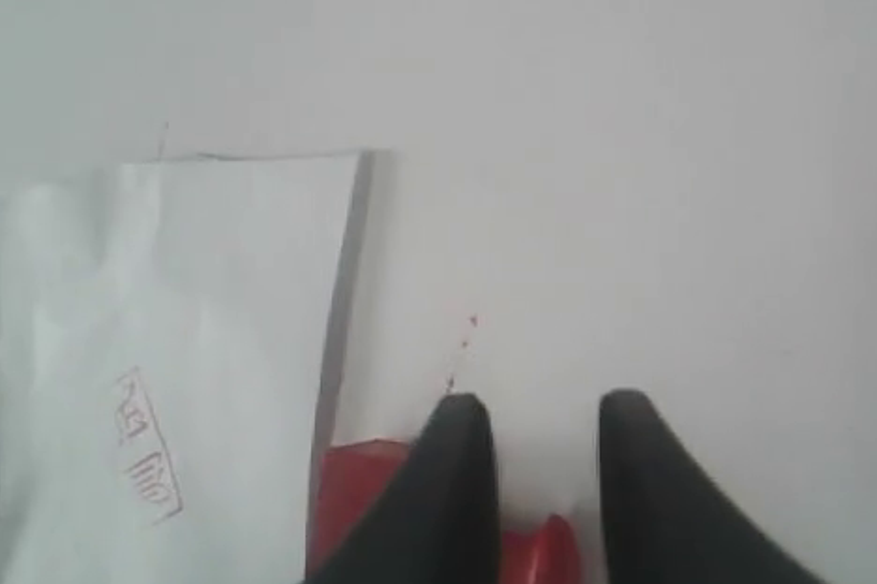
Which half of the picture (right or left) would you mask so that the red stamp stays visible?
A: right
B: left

A: right

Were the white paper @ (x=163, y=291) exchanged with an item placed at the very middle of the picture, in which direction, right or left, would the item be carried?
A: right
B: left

B: left

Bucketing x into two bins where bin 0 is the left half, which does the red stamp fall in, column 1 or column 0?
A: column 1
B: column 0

B: column 0

